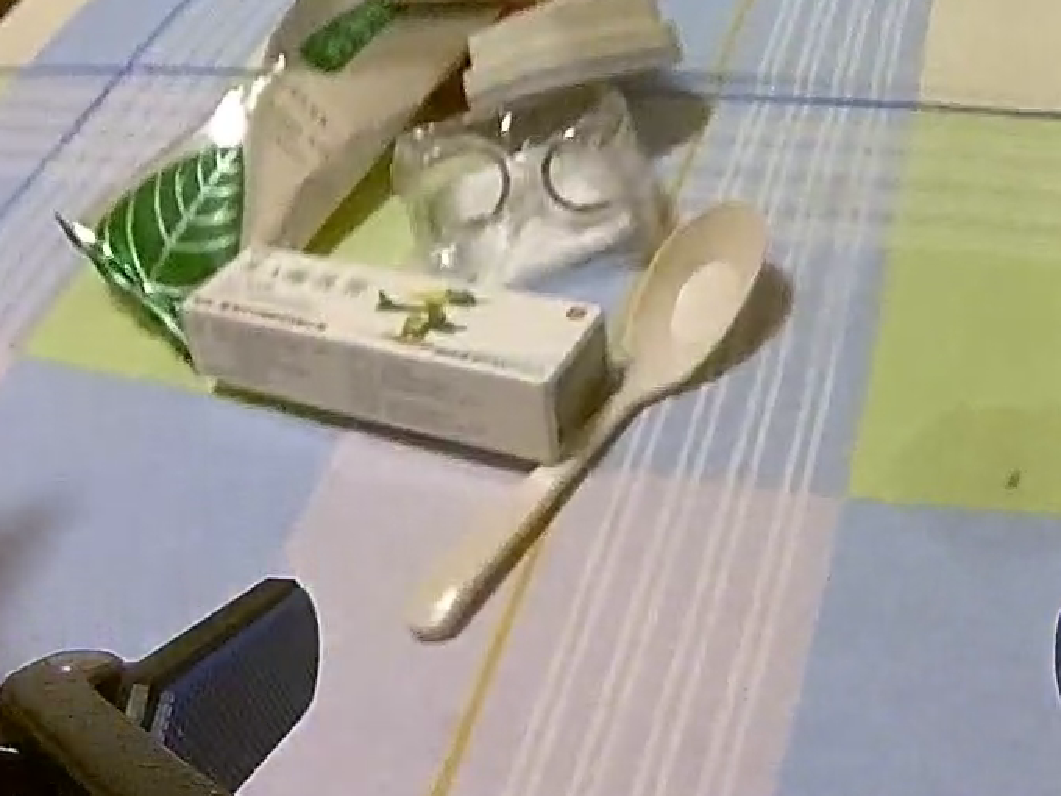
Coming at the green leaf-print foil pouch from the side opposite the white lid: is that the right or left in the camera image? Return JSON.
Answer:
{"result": "left"}
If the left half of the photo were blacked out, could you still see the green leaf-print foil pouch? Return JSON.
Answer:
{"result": "no"}
